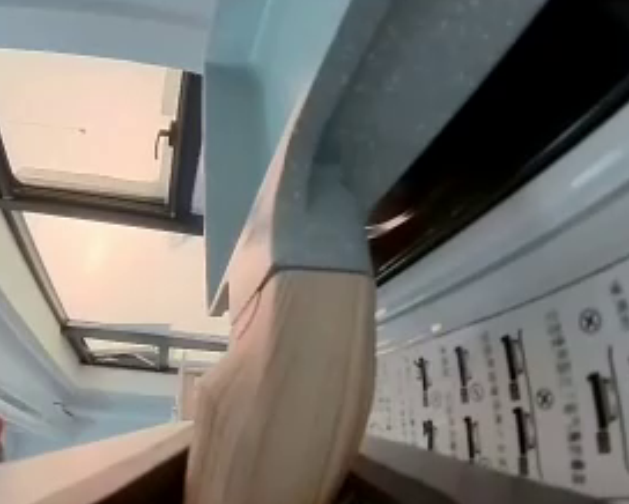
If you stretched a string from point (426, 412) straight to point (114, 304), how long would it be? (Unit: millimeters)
~2752 millimeters.
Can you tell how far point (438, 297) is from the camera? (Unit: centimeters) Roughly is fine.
~10 centimeters.
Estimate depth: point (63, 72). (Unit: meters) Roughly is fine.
~0.93 meters.
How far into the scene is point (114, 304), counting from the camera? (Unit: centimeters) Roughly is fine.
~235 centimeters.
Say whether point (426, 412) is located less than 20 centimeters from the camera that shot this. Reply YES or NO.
YES.
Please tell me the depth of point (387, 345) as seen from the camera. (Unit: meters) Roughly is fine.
~0.12 meters.
